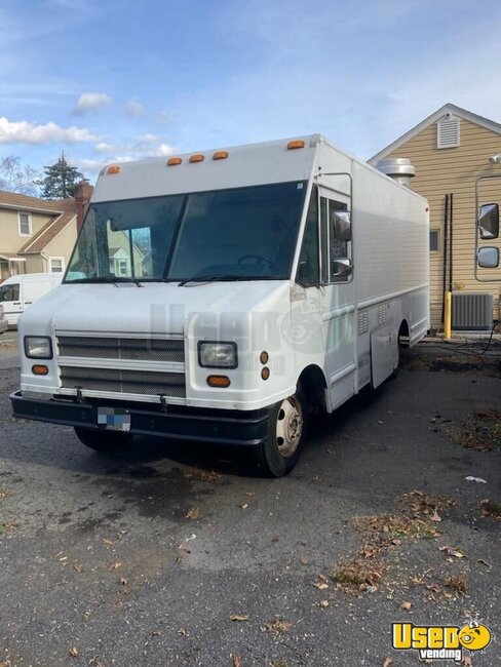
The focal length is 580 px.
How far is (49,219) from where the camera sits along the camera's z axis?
33.7m

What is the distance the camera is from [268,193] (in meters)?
5.00

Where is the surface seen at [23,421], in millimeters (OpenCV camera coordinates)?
(-2867, 1107, 7348)

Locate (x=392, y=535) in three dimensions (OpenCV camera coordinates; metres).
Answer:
(0.96, 1.37, 3.96)

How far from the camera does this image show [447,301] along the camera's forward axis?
14.7 metres

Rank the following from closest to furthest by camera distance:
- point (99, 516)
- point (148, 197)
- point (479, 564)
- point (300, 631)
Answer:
point (300, 631) → point (479, 564) → point (99, 516) → point (148, 197)

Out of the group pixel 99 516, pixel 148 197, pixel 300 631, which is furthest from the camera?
pixel 148 197

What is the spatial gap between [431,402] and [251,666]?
5611 mm

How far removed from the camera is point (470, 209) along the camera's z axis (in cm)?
1485

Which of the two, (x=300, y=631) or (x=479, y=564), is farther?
(x=479, y=564)

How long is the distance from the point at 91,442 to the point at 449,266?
469 inches

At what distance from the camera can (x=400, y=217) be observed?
332 inches

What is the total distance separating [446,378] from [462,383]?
17.6 inches

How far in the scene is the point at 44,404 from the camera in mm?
4902

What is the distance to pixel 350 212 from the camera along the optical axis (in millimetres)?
5926

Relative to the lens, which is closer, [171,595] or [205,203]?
[171,595]

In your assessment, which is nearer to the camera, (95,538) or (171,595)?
(171,595)

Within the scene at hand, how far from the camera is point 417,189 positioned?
603 inches

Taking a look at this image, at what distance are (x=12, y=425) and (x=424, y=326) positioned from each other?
7.13m

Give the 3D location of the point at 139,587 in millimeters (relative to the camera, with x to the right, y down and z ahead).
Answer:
(-662, 1510, 3463)

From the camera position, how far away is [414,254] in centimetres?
954

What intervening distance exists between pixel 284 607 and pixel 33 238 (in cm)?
3195

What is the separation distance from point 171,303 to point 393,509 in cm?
229
